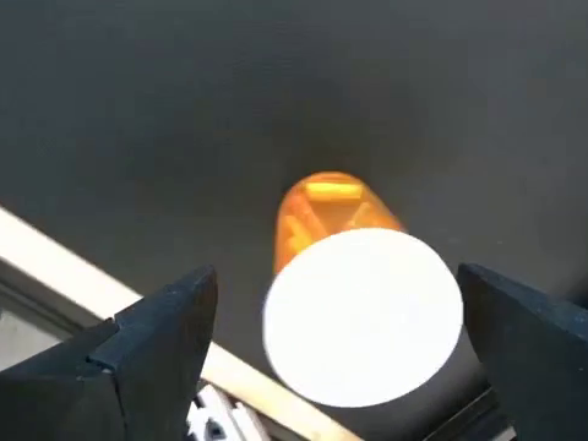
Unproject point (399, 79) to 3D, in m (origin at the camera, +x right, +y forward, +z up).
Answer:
(0.036, 0.134, 0.048)

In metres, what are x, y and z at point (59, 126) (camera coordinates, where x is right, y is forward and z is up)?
(-0.079, 0.137, 0.032)

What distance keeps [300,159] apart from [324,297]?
0.063 metres

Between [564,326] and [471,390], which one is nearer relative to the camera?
[564,326]

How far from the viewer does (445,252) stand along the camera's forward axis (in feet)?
0.525

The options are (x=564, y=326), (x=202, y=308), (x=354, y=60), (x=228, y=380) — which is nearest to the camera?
(x=564, y=326)

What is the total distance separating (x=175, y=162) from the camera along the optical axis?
0.143 meters

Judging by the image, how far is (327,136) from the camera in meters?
0.141

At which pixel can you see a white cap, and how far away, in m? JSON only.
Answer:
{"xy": [363, 315], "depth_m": 0.098}

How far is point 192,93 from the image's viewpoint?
0.439 ft

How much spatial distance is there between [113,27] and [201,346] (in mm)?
101

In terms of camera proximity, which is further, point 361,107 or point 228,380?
point 228,380

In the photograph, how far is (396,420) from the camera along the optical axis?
196 mm

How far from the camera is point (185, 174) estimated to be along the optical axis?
0.145m

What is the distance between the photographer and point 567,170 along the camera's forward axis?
148 mm

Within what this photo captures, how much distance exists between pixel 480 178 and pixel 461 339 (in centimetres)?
7.7

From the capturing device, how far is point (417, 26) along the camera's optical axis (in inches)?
5.01

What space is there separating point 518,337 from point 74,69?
147mm
